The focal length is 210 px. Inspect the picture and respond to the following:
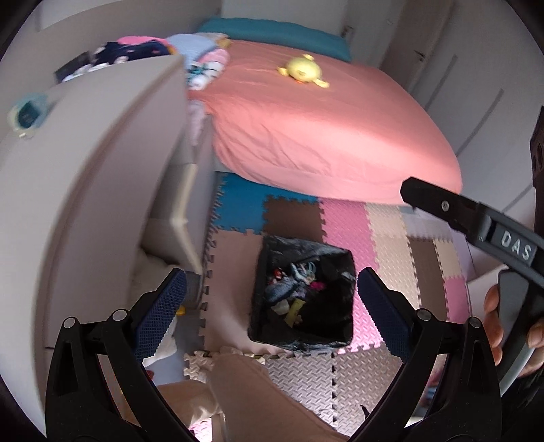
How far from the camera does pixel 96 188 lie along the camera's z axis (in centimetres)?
15.5

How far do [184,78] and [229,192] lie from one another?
73.0cm

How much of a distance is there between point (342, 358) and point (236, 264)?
604 mm

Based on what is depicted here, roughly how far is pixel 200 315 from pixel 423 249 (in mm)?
1262

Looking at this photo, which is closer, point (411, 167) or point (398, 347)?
point (398, 347)

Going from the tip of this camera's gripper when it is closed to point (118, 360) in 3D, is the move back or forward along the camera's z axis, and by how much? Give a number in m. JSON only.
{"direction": "back", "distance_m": 0.090}

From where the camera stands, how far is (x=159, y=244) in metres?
0.564

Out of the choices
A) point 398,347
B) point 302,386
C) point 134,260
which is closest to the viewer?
point 398,347

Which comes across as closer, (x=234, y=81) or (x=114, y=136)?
(x=114, y=136)

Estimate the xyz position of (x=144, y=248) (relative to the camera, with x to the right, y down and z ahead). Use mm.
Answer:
(-422, 104, 599)

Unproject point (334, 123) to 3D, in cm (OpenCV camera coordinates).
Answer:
(24.5, -37.1, 75.0)

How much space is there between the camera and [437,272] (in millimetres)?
959

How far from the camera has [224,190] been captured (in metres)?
1.035

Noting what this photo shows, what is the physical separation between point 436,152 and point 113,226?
51.57 inches

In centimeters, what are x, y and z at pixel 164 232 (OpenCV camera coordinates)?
(-27.9, 3.9, 49.3)

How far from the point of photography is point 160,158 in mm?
321

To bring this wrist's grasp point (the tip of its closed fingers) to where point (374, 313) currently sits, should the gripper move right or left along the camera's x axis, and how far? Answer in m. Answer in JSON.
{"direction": "right", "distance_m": 0.050}

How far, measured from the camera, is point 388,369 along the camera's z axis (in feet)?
2.162

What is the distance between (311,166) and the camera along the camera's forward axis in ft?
2.917

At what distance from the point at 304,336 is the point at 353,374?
41.0cm

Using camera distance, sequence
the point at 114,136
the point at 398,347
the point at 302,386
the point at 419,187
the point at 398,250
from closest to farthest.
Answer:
the point at 398,347 → the point at 419,187 → the point at 114,136 → the point at 302,386 → the point at 398,250

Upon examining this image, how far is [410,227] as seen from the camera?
110.6 cm

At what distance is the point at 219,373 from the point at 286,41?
2.011 m

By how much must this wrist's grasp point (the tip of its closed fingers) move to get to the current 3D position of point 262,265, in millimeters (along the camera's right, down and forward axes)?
(-30, 116, 522)

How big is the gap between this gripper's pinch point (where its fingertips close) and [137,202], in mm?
241

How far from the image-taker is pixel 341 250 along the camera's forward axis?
701 millimetres

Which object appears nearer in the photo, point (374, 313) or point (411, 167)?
point (374, 313)
